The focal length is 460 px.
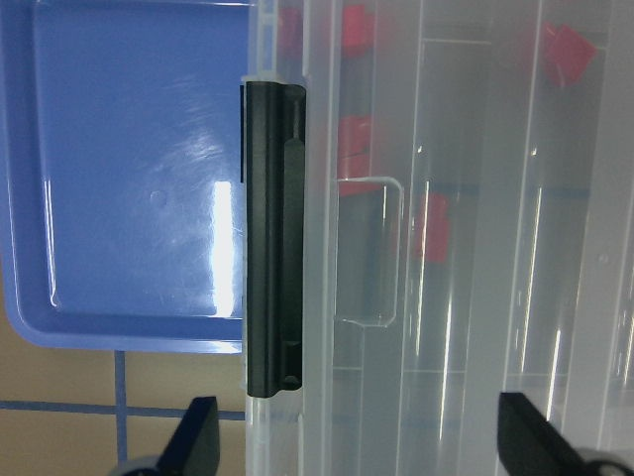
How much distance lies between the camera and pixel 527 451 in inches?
4.88

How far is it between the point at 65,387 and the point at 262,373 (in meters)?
0.295

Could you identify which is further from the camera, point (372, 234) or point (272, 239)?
point (372, 234)

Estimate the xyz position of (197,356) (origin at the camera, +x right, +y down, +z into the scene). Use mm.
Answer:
(-116, 110, 435)

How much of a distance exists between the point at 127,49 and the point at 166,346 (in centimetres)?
25.8

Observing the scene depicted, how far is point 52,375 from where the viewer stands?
44.1 centimetres

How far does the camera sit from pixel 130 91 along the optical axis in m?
0.394

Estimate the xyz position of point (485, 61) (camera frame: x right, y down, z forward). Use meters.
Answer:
(0.139, -0.149, 0.385)

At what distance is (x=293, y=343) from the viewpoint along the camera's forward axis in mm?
258

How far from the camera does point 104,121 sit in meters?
0.398

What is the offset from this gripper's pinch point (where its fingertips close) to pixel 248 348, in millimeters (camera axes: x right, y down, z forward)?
(-52, 2, 92)

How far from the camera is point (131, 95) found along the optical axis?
39.4cm

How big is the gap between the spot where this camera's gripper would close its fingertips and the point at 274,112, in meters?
0.144

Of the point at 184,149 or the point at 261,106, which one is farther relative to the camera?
the point at 184,149

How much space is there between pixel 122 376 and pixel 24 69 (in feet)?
0.934

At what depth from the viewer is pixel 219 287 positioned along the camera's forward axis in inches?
16.61

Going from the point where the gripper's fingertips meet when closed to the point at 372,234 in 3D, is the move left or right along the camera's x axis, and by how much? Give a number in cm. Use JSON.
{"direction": "right", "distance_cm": 3.5}

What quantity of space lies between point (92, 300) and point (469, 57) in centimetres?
39.8

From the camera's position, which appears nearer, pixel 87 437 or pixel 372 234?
pixel 372 234

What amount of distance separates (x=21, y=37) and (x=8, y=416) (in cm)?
35.3

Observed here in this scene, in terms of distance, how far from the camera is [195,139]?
0.400 meters

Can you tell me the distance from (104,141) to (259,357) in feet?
0.860

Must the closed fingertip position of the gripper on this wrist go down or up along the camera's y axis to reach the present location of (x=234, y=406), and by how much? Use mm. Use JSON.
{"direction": "down", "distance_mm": 103}

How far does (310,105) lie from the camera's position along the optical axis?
24.6 centimetres

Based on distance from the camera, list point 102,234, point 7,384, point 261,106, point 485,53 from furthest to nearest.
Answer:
1. point 7,384
2. point 102,234
3. point 485,53
4. point 261,106

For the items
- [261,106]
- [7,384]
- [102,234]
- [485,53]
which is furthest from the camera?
[7,384]

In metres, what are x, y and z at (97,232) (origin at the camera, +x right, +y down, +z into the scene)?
(-0.200, -0.007, 0.415)
